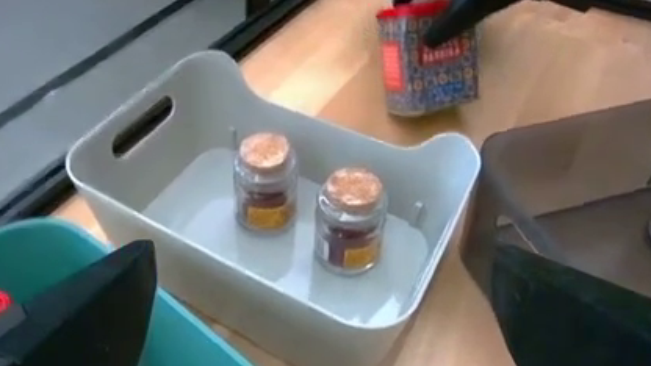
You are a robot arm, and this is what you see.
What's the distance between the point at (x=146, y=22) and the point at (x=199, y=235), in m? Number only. 2.086
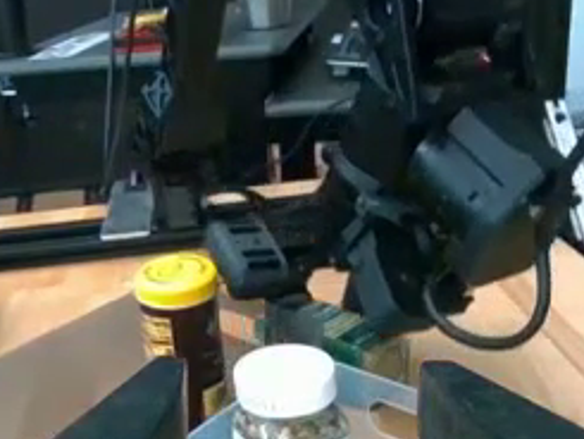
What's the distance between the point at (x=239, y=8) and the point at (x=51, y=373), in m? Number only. 0.873
